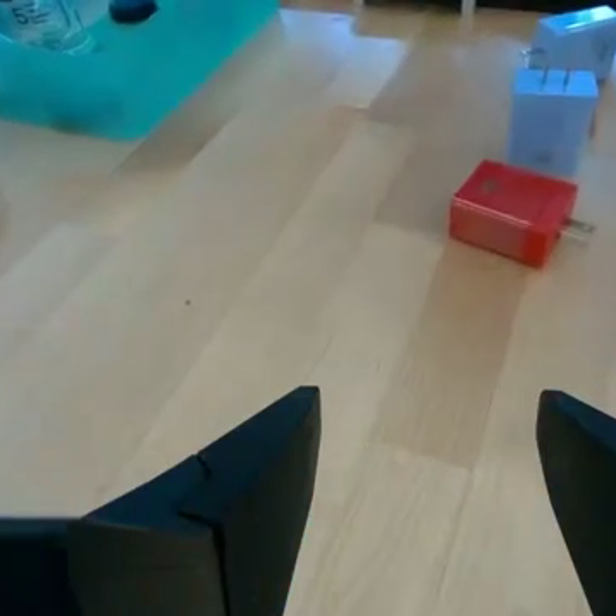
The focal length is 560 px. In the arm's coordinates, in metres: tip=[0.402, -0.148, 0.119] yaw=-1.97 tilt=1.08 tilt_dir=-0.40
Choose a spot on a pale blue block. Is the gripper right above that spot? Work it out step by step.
Pale blue block: pixel (554, 102)
Going straight down, the gripper lands at: (407, 594)
Offset right in the image ~ 0.090 m
Offset up in the image ~ 0.235 m
Image right, in the arm's axes = (cos(yaw), sin(yaw)) = (cos(-1.97), sin(-1.97)) = (-0.389, -0.921)
Image up, in the arm's axes = (-sin(yaw), cos(yaw)) = (0.921, -0.389)
Move = offset right * image right + offset up * image up = 0.090 * (-0.389, -0.921) + 0.235 * (0.921, -0.389) = (0.181, -0.174) m
Goal = tip + move = (0.402, -0.148) + (0.181, -0.174) = (0.583, -0.322) m
Length of the move = sqrt(0.181**2 + (-0.174)**2) = 0.251 m
Lined up (within 0.02 m)? 0.251 >= 0.02, so no
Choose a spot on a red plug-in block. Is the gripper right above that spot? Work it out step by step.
Red plug-in block: pixel (513, 203)
Going straight down, the gripper lands at: (407, 594)
Offset right in the image ~ 0.061 m
Offset up in the image ~ 0.179 m
Image right, in the arm's axes = (cos(yaw), sin(yaw)) = (cos(-1.97), sin(-1.97)) = (-0.389, -0.921)
Image up, in the arm's axes = (-sin(yaw), cos(yaw)) = (0.921, -0.389)
Move = offset right * image right + offset up * image up = 0.061 * (-0.389, -0.921) + 0.179 * (0.921, -0.389) = (0.141, -0.126) m
Goal = tip + move = (0.402, -0.148) + (0.141, -0.126) = (0.543, -0.274) m
Length of the move = sqrt(0.141**2 + (-0.126)**2) = 0.189 m
Lined up (within 0.02 m)? 0.189 >= 0.02, so no
